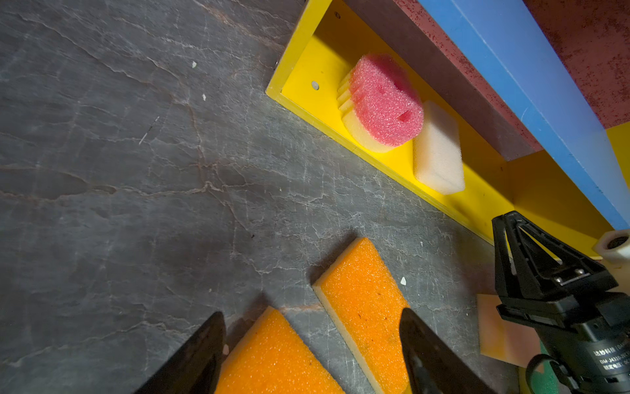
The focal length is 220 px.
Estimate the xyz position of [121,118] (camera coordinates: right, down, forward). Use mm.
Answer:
(-133, -50, 154)

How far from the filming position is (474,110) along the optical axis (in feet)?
1.60

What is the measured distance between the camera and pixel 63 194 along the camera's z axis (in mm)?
130

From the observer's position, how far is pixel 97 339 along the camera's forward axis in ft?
0.40

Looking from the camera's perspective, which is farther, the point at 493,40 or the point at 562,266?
the point at 562,266

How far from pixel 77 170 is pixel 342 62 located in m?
0.27

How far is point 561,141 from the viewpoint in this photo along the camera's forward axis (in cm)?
18.2

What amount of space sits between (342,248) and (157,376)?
0.17 metres

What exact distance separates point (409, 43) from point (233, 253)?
1.496 ft

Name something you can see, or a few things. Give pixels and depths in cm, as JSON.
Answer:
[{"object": "orange sponge", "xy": [273, 358], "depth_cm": 14.7}]

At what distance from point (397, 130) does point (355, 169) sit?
0.06 metres

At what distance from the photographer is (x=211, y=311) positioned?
15.3cm

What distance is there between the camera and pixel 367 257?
20.7 centimetres

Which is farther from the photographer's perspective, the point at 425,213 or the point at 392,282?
the point at 425,213

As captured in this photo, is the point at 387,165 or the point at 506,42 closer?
the point at 506,42

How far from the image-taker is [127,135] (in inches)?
6.04

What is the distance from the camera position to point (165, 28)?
7.31 inches

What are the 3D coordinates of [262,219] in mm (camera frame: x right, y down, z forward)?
(-42, 19, 187)
